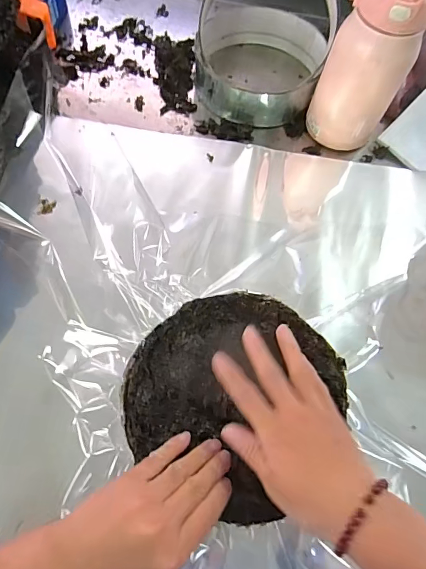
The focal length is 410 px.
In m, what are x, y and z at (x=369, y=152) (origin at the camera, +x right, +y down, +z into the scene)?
(0.232, -0.197, 0.620)

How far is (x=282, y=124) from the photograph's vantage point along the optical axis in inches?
24.25

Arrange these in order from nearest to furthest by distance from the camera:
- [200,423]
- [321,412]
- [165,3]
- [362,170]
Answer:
1. [321,412]
2. [200,423]
3. [362,170]
4. [165,3]

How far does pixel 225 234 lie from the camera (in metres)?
0.53

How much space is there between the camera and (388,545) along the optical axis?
25.6 cm

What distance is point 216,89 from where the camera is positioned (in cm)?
58.4

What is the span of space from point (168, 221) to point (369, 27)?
0.32 m

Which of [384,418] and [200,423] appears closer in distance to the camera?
[200,423]

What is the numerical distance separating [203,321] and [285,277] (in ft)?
0.38

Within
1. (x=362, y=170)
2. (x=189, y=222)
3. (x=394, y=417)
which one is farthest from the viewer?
(x=362, y=170)

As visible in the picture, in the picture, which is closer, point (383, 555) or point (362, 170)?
point (383, 555)

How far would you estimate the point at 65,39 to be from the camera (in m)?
0.66

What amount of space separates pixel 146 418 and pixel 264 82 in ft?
1.82

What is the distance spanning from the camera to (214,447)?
13.84 inches

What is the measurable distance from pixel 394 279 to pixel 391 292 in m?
0.02

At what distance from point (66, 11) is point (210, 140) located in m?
0.37

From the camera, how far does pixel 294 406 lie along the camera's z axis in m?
0.33

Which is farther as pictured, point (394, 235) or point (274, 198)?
point (274, 198)

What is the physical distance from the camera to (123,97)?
0.62 meters

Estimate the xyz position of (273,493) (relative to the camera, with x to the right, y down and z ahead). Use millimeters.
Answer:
(44, 154, 302)

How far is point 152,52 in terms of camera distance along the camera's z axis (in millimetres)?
669

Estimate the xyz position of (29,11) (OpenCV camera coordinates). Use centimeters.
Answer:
(-27.4, -40.6, 59.3)

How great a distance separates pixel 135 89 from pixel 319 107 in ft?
0.93
